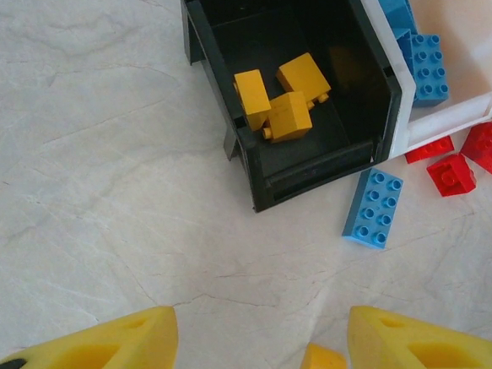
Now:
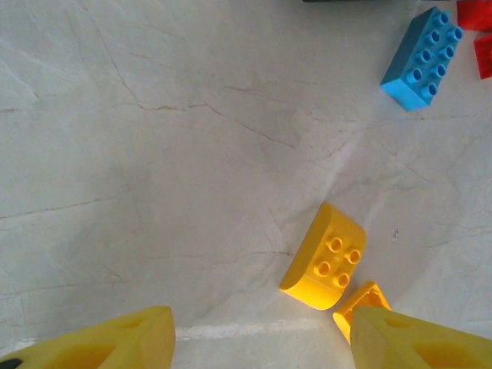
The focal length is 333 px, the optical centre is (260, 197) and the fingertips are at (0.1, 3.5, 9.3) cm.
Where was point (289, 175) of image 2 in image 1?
[276, 328]
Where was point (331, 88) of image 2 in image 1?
[299, 252]
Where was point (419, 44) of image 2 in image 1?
[363, 204]
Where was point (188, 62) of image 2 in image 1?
[187, 268]
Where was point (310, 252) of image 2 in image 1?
out of view
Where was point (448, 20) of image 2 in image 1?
[384, 178]
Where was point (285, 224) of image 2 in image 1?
[280, 367]
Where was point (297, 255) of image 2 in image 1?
out of view
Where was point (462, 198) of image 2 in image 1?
[447, 306]
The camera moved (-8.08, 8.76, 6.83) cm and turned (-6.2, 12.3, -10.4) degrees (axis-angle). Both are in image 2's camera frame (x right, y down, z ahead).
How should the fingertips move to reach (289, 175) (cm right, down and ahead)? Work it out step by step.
Same point in image 1: (276, 328)
Lens distortion: small
Without the rotation = (276, 328) rotated by (6.2, -12.3, 10.4) degrees = (185, 284)
Disparity in y = 284 - 175 = 109 px
Pixels from centre = 284 - 197 = 87 px
Depth = (focal length × move down - pixels from centre × move ahead) / disparity = (333 × 8.76 - 87 × 6.83) / 109 = (2917.08 - 594.21) / 109 = 2322.87 / 109 = 21.3 cm
Right of the camera = (x - centre x) × depth / focal length = (289 - 260) × 21.3 / 333 = 1.9 cm
Down from the camera = (y - centre y) × depth / focal length = (175 - 197) × 21.3 / 333 = -1.4 cm
From the fingertips = (right, down, depth) - fingertips = (1.9, -1.4, 21.3) - (0.1, 3.5, 9.3) = (1.8, -4.9, 12.0) cm
Would closing now pinch that exact spot? no
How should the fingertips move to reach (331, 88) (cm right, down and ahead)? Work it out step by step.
Same point in image 1: (299, 252)
Lens distortion: small
Without the rotation = (299, 252) rotated by (6.2, -12.3, 10.4) degrees = (220, 215)
Disparity in y = 215 - 88 = 127 px
Pixels from centre = 215 - 197 = 18 px
Depth = (focal length × move down - pixels from centre × move ahead) / disparity = (333 × 8.76 - 18 × 6.83) / 127 = (2917.08 - 122.94) / 127 = 2794.14 / 127 = 22.0 cm
Right of the camera = (x - centre x) × depth / focal length = (331 - 260) × 22.0 / 333 = 4.7 cm
Down from the camera = (y - centre y) × depth / focal length = (88 - 197) × 22.0 / 333 = -7.2 cm
From the fingertips = (right, down, depth) - fingertips = (4.7, -7.2, 22.0) - (0.1, 3.5, 9.3) = (4.6, -10.7, 12.7) cm
Would closing now pinch that exact spot? no
